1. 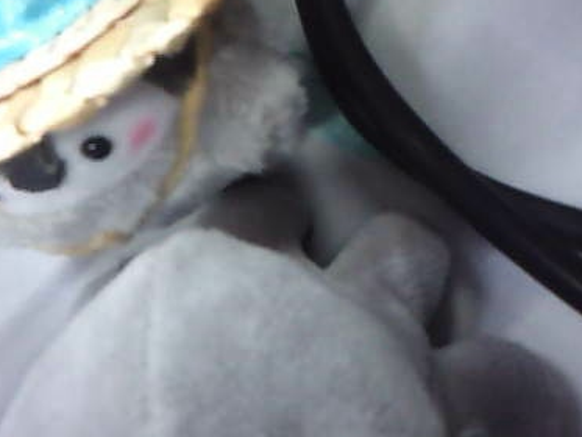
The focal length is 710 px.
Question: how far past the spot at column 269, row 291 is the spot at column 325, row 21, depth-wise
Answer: 4.2 cm

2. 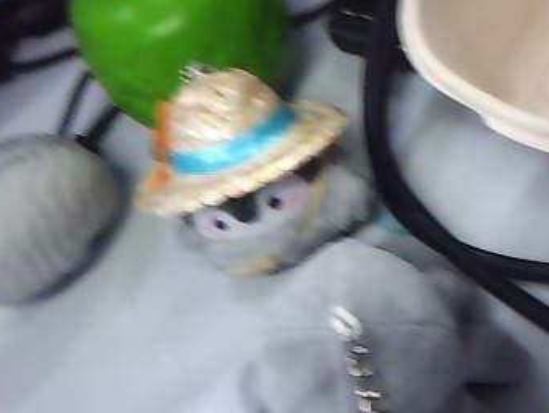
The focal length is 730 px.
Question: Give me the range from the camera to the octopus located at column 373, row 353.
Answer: 18.4 cm

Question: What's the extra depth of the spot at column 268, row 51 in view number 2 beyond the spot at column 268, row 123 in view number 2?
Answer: 4.4 cm

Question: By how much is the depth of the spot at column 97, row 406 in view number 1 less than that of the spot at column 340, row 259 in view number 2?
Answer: 12.3 cm

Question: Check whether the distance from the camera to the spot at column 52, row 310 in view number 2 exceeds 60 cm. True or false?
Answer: false

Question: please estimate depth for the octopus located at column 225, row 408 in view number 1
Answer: 7.7 cm

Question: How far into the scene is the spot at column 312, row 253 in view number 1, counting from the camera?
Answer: 13.5 cm

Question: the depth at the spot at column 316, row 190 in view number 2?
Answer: 23.8 cm

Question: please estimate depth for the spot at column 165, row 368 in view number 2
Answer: 26.9 cm

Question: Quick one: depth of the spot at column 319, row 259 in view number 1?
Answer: 13.4 cm

